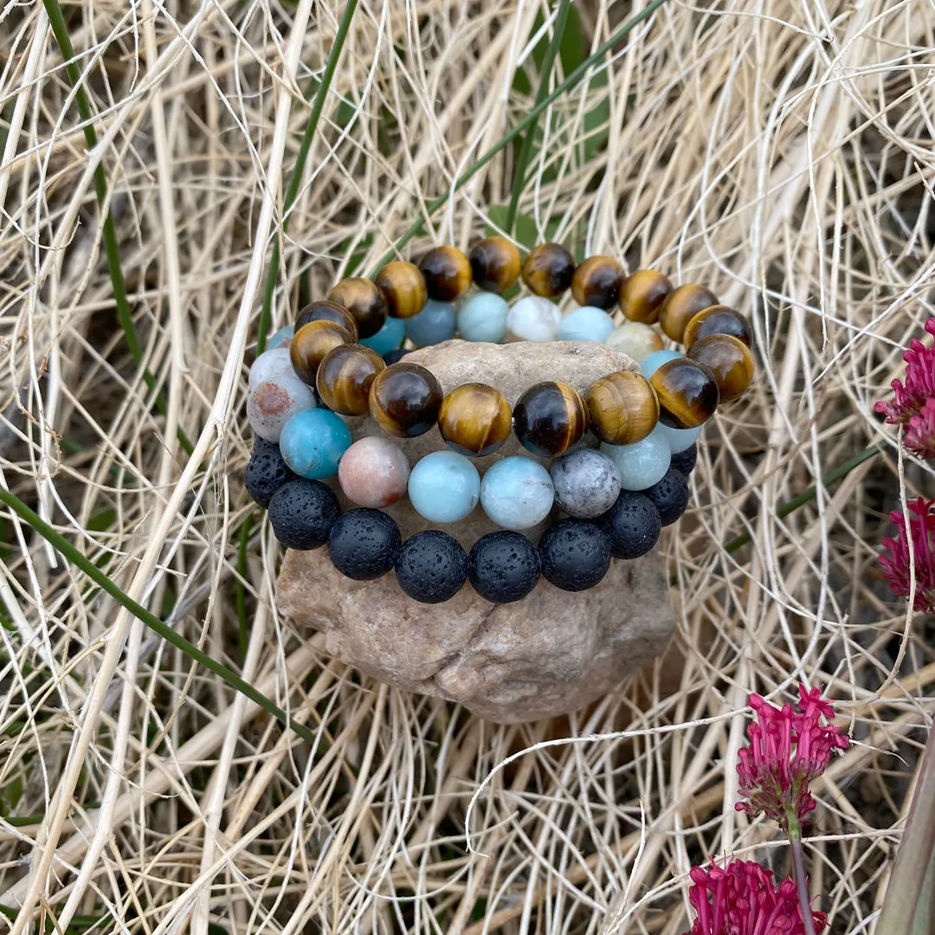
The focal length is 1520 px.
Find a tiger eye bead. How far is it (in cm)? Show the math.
Pixel: (405, 400)
Endpoints: (400, 437), (409, 364)
Span in the image = √((409 − 400)² + (437 − 364)²) = 74 px
Physical span ≈ 1.0 cm
Distance from the camera = focal length × physical span / span in the image = 1520 × 1.0 / 74 = 20.5 cm
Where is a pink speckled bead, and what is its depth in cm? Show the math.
Pixel: (373, 472)
Endpoints: (345, 495), (401, 448)
Span in the image = √((401 − 345)² + (495 − 448)²) = 73 px
Physical span ≈ 1.0 cm
Distance from the camera = focal length × physical span / span in the image = 1520 × 1.0 / 73 = 20.8 cm
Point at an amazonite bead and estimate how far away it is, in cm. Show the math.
Pixel: (517, 493)
Endpoints: (516, 454), (516, 531)
Span in the image = 531 − 454 = 77 px
Physical span ≈ 1.0 cm
Distance from the camera = focal length × physical span / span in the image = 1520 × 1.0 / 77 = 19.7 cm
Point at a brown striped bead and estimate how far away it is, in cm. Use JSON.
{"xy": [622, 408], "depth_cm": 20.8}
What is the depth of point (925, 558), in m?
0.20
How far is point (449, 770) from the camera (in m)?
0.24
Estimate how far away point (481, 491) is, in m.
0.21
